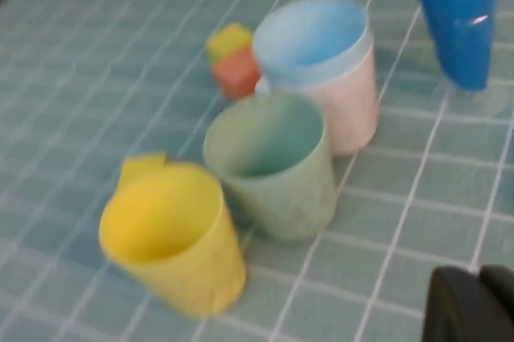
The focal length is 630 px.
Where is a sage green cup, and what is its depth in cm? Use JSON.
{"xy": [265, 145], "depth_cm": 43.4}
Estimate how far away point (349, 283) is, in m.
0.40
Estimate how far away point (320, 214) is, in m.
0.41
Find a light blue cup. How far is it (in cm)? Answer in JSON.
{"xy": [312, 40], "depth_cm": 44.9}
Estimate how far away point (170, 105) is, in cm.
57.6
